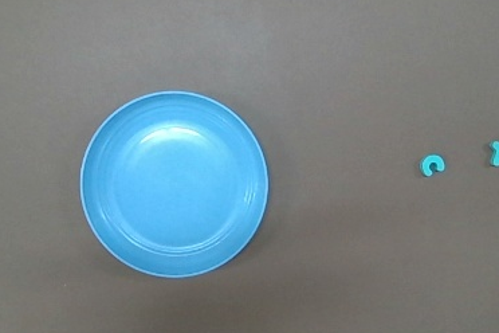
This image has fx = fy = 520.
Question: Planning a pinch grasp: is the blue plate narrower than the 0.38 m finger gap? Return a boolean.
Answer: True

